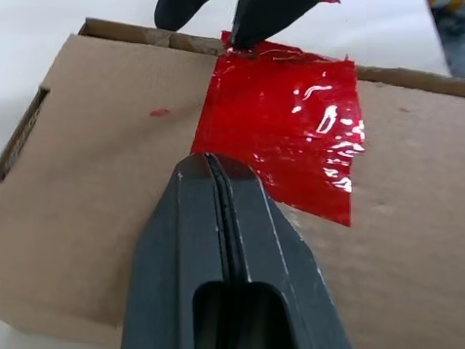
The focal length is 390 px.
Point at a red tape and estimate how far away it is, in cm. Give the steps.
Location: (282, 113)
Edge pixels: (205, 103), (362, 147)
Size in the image = sqrt((362 - 205)^2 + (147 - 103)^2) = 163 px
Real size: about 4.6 cm
Distance = focal length * real size / size in the image = 390 * 4.6 / 163 = 11.0 cm
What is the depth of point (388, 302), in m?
0.084
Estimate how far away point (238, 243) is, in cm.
6.1
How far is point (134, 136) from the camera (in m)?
0.111
